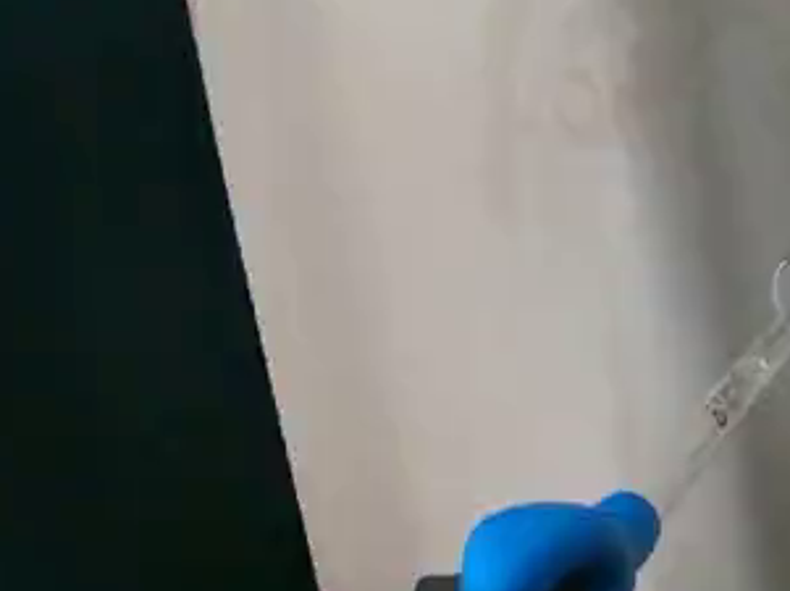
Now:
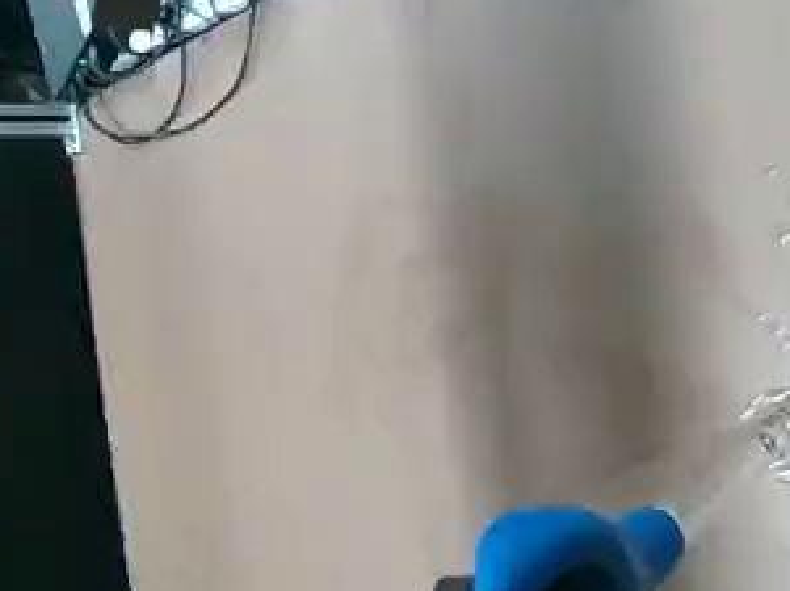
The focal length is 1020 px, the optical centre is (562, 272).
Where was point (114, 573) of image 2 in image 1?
[260, 397]
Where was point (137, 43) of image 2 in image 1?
out of view
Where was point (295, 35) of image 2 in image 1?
out of view
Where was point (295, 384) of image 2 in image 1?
[441, 180]
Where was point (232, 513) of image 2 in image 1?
[379, 328]
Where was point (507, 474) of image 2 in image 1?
[705, 259]
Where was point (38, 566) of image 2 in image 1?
[185, 390]
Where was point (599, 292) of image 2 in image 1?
out of view
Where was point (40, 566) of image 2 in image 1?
[187, 390]
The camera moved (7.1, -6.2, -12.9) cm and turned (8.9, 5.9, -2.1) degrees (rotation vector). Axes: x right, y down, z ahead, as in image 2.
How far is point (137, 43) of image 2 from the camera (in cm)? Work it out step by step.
Same point in image 1: out of view, so can't triangulate
Depth: about 127.1 cm
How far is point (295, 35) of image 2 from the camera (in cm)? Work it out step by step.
Same point in image 1: out of view, so can't triangulate
Depth: about 102.0 cm
